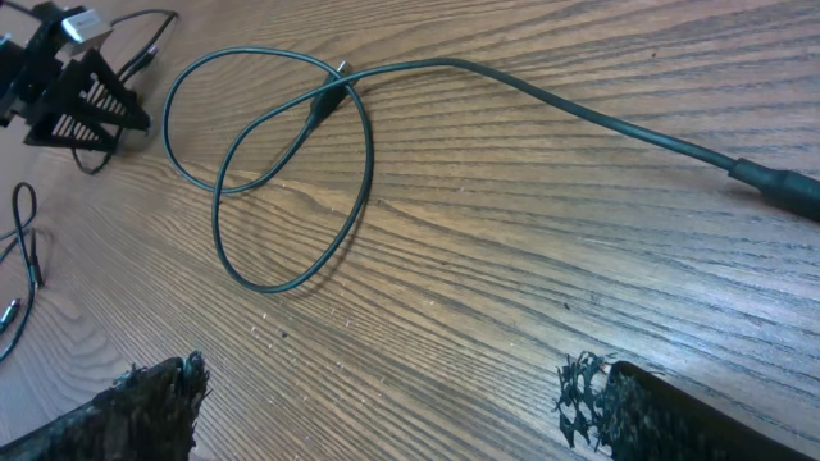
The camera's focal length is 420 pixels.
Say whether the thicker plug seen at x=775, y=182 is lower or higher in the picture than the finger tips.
The thicker plug seen at x=775, y=182 is higher in the picture.
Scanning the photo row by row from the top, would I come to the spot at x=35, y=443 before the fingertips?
No.
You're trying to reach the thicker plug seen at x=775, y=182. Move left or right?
For the thicker plug seen at x=775, y=182, it's right.
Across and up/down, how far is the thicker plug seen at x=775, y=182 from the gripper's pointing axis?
Move the gripper 4.5 inches right and 1.2 inches up.
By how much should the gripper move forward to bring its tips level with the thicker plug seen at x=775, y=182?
About 2.0 inches.
